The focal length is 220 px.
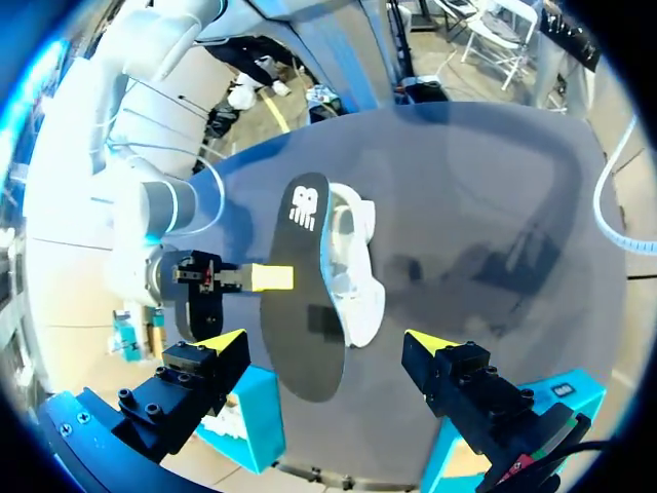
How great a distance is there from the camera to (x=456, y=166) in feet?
1.17

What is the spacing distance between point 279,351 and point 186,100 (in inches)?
103.27

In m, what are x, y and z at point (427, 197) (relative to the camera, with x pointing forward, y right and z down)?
(0.379, 0.195, -0.104)

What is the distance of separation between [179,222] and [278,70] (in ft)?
7.41

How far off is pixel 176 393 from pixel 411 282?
39.0cm

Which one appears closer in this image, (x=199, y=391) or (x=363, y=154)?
(x=199, y=391)

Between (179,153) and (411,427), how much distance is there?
2588mm

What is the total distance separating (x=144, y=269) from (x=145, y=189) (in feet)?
0.45

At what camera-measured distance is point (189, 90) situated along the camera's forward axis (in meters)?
1.51

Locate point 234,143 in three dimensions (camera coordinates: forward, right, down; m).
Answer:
(1.834, -0.918, -1.079)

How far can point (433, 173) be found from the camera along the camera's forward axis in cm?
37.7

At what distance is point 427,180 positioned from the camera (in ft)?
1.25

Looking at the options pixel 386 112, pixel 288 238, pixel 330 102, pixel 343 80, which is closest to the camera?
pixel 288 238

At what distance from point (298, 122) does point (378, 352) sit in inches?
67.49

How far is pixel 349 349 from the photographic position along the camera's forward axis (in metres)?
0.41

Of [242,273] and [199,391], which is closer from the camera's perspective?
[199,391]

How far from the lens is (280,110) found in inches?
64.42

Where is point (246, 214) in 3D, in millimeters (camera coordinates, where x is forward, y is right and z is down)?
(564, -220, -103)

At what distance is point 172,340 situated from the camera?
0.71 m

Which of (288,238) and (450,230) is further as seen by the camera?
(450,230)

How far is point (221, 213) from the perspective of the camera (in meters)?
0.61

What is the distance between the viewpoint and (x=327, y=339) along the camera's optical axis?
7.63 inches

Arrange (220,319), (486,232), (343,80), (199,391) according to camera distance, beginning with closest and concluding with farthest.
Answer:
(199,391), (220,319), (486,232), (343,80)
